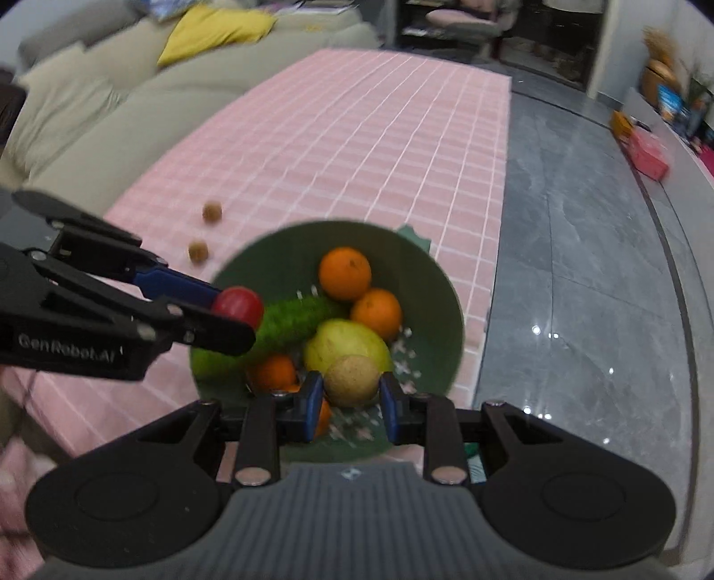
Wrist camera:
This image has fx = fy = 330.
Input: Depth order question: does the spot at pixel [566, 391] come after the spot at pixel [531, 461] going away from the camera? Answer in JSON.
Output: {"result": true}
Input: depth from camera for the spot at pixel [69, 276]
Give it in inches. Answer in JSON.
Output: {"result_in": 3.5}
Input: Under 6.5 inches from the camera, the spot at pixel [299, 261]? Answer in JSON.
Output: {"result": false}
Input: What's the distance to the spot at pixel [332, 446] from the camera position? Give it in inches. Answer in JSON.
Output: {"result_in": 8.9}
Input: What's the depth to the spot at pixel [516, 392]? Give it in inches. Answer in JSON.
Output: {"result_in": 26.8}
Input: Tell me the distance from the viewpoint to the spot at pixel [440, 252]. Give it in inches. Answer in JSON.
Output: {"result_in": 14.3}
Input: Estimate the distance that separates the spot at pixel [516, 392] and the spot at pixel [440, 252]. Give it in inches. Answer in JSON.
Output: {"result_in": 19.5}
